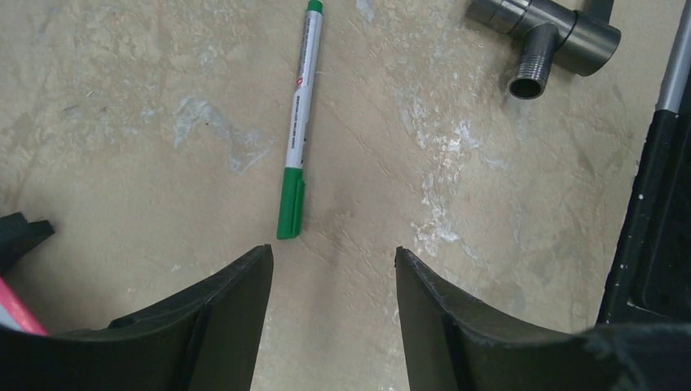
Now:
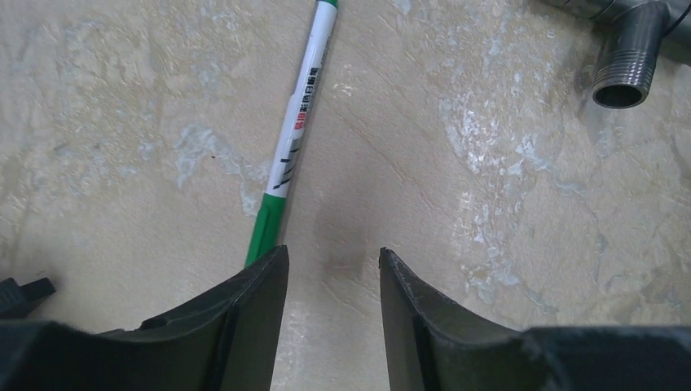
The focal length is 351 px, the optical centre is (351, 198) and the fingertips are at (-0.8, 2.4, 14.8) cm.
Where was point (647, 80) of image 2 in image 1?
[544, 77]
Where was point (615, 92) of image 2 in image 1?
[524, 86]
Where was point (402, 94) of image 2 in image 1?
[366, 82]
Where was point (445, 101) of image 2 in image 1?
[399, 90]
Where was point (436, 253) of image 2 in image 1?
[390, 212]
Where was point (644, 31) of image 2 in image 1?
[542, 42]
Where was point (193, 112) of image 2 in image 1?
[192, 85]
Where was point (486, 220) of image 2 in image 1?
[431, 186]
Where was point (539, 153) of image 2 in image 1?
[473, 135]
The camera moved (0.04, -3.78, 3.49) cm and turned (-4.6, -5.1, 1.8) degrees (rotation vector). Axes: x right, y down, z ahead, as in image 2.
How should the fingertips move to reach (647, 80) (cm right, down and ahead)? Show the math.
Same point in image 1: (544, 77)
Lens distortion: small
With the camera's turn undone = (544, 77) rotated by (4.6, 5.1, -1.8) degrees = (590, 29)
Parallax in x = 590 − 647 = -57 px
Pixels from centre = 590 − 351 = 239 px
Depth = (focal length × move right − pixels from centre × move ahead) ÷ parallax = (351 × 0.04 − 239 × 3.49) ÷ (-57) = (14.04 − 834.11) ÷ (-57) = -820.07 ÷ (-57) = 14.4 cm
Right of the camera ≈ 12.3 cm
Down from the camera ≈ -4.9 cm
Offset = (right, down, depth) − fingertips = (12.3, -4.9, 14.4) − (-0.8, 2.4, 14.8) = (13.1, -7.3, -0.4) cm
Between the fingers? no
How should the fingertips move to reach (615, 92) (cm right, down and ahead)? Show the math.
Same point in image 1: (524, 86)
Lens distortion: small
With the camera's turn undone = (524, 86) rotated by (4.6, 5.1, -1.8) degrees = (567, 41)
Parallax in y = 41 − 92 = -51 px
Pixels from centre = 41 − 198 = -157 px
Depth = (focal length × move down − pixels from centre × move ahead) ÷ parallax = (351 × (-3.78) − (-157) × 3.49) ÷ (-51) = (-1326.78 − (-547.93)) ÷ (-51) = -778.85 ÷ (-51) = 15.3 cm
Right of the camera ≈ 11.7 cm
Down from the camera ≈ -4.7 cm
Offset = (right, down, depth) − fingertips = (11.7, -4.7, 15.3) − (-0.8, 2.4, 14.8) = (12.5, -7.1, 0.5) cm
Between the fingers? no
